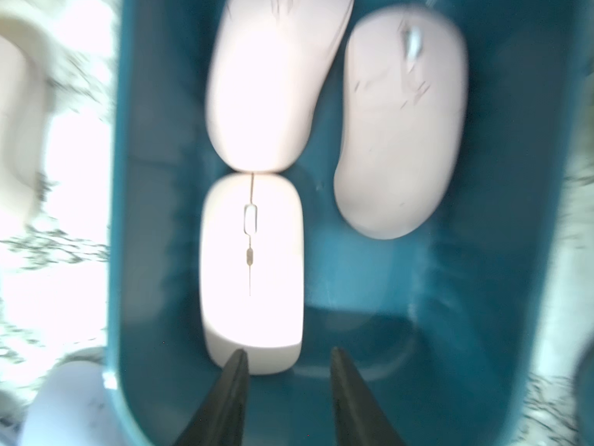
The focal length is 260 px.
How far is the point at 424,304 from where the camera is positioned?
0.538ft

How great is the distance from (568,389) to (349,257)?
6.42 inches

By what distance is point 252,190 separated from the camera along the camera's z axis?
0.459ft

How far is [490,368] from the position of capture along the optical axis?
0.117 meters

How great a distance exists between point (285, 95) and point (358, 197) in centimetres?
5.9

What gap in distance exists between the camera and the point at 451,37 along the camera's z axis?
130 millimetres

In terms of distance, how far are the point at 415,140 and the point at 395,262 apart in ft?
0.235

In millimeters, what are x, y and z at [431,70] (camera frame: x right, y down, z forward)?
(65, -68, 126)

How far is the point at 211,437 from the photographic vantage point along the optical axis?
0.196 feet

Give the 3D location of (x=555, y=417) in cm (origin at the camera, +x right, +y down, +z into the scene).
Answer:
(16.8, 11.8, 17.3)

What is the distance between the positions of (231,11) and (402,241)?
0.491ft

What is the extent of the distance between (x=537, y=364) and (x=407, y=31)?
0.667 feet

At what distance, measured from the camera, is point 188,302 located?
14.9 cm

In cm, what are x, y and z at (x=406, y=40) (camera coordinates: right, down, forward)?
(5.2, -8.0, 12.3)

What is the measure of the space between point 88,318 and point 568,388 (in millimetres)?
313

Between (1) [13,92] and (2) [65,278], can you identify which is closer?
(1) [13,92]

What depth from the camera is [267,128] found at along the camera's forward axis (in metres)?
0.130

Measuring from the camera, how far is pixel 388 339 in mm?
168

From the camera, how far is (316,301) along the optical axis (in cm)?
16.6

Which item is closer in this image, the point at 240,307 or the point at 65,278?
the point at 240,307

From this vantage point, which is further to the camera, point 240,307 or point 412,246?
point 412,246
